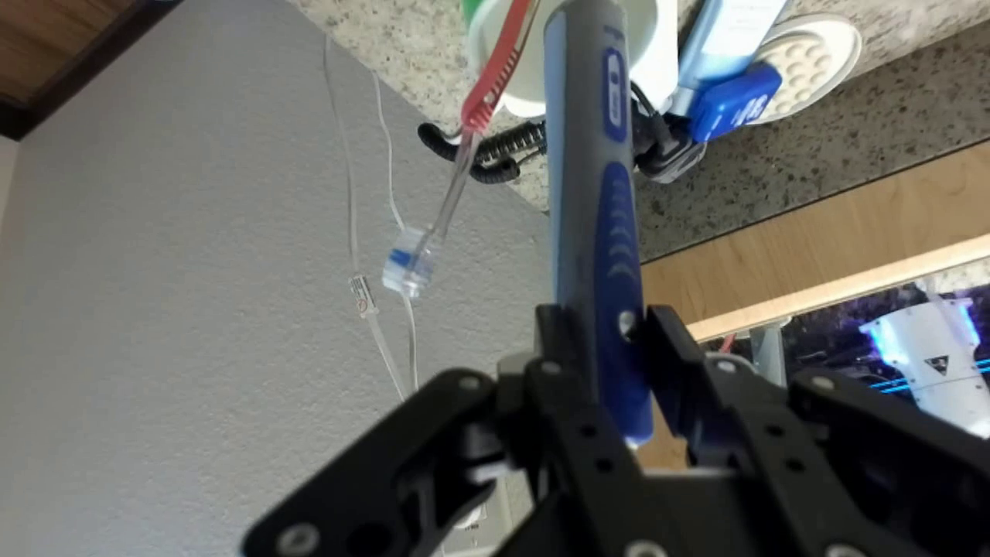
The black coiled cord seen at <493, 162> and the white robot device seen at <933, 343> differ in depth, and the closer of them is the black coiled cord.
